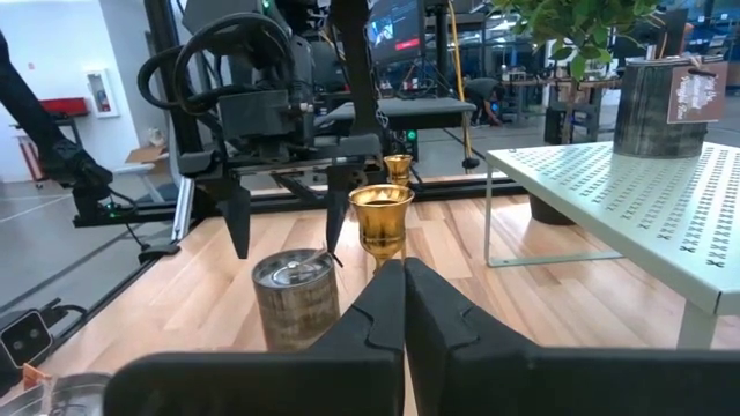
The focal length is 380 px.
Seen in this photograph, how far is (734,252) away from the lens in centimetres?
18.4

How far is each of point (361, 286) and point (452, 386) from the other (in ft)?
1.37

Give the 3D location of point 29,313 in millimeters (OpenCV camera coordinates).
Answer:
(-342, 104, 376)

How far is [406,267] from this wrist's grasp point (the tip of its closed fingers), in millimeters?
12

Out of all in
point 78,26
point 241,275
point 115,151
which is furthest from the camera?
point 115,151

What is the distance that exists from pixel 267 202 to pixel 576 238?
564 mm

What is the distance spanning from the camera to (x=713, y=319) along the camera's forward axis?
0.517ft

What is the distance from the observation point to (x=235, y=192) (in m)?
0.34

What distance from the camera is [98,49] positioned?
169.65 inches

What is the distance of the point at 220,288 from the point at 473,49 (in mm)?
5602

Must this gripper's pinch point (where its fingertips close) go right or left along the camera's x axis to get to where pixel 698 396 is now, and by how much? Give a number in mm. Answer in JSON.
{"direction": "right", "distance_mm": 21}

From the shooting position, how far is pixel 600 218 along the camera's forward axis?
23.7 cm

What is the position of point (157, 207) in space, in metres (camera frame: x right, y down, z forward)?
(-0.448, -0.007, 0.799)

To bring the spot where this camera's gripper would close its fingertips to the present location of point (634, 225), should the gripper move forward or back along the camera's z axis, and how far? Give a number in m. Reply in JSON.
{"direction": "forward", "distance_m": 0.114}

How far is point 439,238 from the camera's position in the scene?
0.59 metres

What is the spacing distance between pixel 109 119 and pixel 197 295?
521.5 cm

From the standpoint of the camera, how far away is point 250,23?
10.53 inches

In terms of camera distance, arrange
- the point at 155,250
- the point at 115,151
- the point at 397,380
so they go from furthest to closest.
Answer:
the point at 115,151, the point at 155,250, the point at 397,380

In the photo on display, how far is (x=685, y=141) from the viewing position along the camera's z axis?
0.35m

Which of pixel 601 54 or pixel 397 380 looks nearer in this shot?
pixel 397 380

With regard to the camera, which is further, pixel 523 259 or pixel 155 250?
pixel 155 250

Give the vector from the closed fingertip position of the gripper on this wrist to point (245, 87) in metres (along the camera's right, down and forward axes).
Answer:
(-0.104, -0.113, 0.178)

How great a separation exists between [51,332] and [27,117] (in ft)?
1.39

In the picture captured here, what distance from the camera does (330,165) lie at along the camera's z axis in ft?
1.04

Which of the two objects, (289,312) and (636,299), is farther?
(636,299)

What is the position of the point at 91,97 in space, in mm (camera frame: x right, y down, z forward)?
(-3270, -1339, 4413)

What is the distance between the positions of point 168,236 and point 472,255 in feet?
1.73
